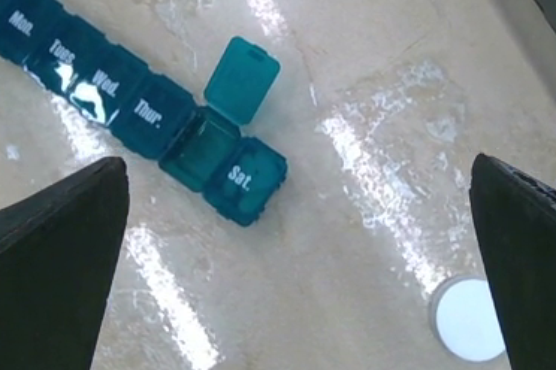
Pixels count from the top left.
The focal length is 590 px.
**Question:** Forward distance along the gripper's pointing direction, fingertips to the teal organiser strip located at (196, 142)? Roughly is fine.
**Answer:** ~9 centimeters

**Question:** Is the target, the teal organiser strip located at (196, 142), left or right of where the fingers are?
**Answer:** left

